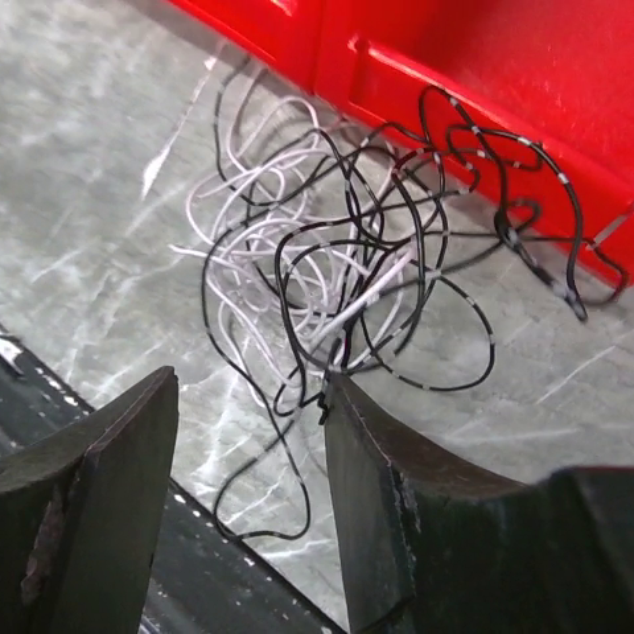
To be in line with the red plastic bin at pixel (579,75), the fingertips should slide 11.2 centimeters right.
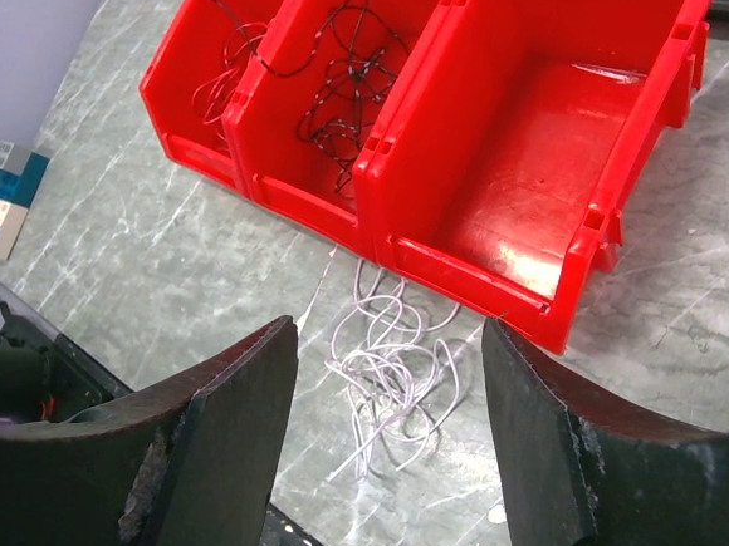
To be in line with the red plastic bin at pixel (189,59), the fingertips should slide 17.1 centimeters left.
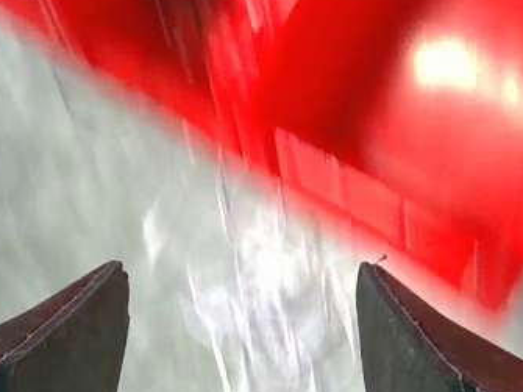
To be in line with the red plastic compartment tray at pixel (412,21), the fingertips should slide 6.9 centimeters right.
